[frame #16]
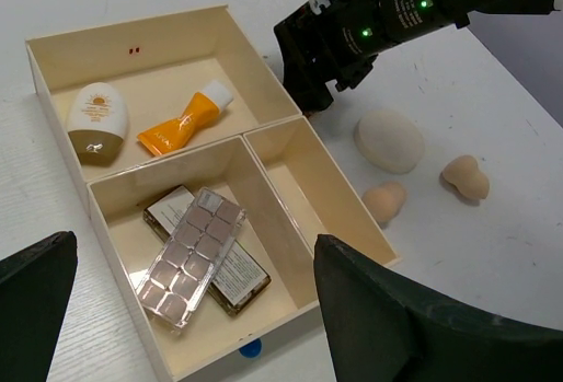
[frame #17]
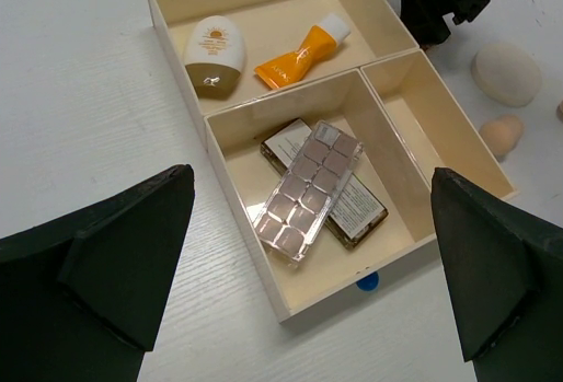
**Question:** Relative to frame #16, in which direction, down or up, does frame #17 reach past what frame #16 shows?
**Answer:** down

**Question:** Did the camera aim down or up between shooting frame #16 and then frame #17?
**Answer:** down

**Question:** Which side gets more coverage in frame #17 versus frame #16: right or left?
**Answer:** left

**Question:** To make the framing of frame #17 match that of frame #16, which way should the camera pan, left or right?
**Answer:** right

